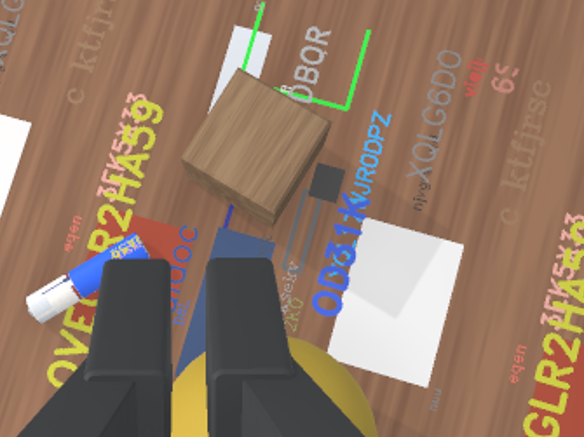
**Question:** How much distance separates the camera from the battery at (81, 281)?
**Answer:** Looks like 310 mm.

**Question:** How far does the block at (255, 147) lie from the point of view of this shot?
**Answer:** Roughly 294 mm.

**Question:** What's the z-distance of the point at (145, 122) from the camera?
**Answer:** Roughly 330 mm from the viewpoint.

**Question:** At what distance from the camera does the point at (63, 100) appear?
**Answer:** Somewhere near 329 mm.

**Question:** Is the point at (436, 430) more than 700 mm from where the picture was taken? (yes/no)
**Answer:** no

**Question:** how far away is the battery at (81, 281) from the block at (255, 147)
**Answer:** About 76 mm, straight-line.

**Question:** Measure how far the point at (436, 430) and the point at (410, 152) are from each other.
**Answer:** Looks like 96 mm.

